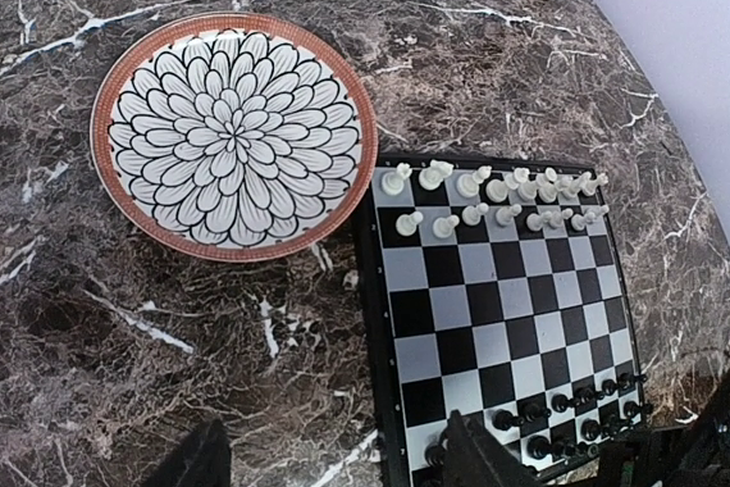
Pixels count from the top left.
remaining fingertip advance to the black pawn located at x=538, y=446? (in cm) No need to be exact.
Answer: 12 cm
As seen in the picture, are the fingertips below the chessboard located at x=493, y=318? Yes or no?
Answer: yes
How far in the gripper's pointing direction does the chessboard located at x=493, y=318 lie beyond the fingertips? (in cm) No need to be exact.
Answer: 19 cm
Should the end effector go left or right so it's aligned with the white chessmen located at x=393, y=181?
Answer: right
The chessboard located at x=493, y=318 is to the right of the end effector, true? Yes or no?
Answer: yes
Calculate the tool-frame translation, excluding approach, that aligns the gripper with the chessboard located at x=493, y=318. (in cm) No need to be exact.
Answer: right 12 cm and down 12 cm
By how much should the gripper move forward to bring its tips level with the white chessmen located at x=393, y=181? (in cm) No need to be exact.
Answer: 24 cm
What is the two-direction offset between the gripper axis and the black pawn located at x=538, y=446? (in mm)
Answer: right 158 mm and down 191 mm
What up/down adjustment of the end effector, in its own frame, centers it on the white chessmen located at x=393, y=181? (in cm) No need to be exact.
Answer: down 3 cm
